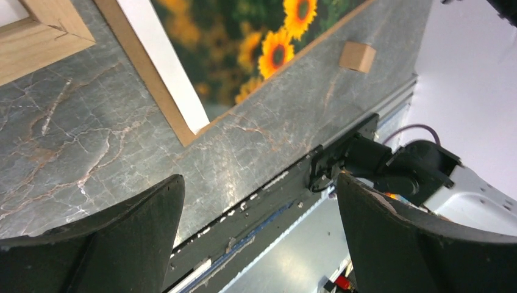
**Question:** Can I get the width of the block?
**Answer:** 39 millimeters

